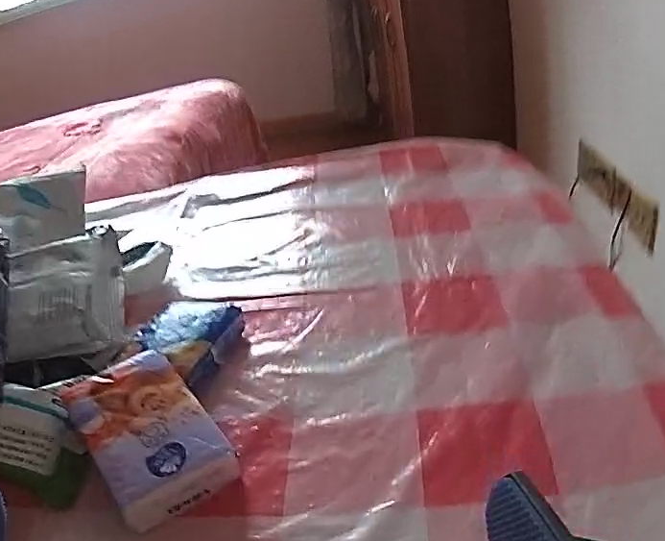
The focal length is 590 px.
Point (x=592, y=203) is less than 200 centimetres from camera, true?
yes
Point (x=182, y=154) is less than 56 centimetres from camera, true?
no
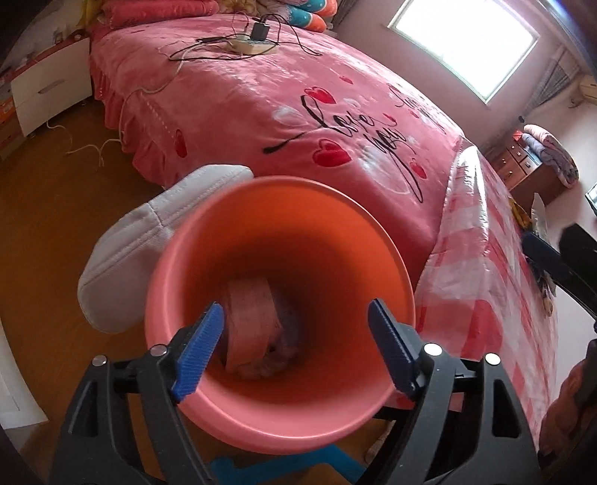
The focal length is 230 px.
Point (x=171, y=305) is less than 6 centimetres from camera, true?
no
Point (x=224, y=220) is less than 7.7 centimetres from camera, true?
no
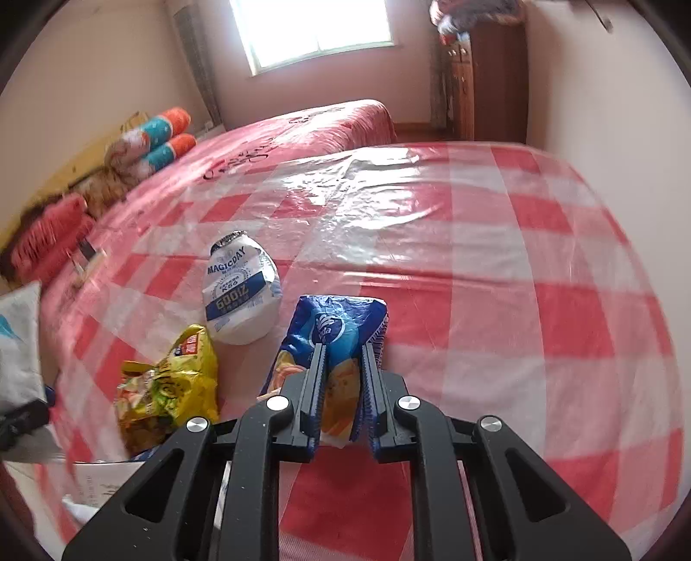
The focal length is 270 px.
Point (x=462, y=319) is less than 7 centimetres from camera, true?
no
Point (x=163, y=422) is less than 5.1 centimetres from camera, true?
no
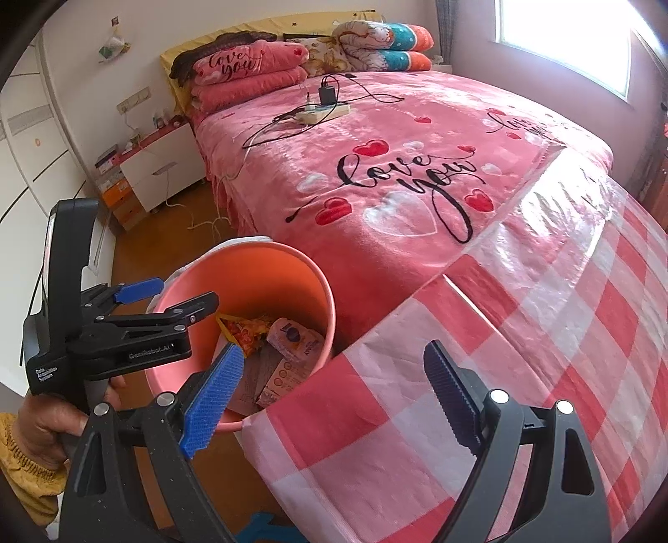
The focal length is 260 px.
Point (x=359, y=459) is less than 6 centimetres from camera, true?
no
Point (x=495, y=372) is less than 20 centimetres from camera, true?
yes
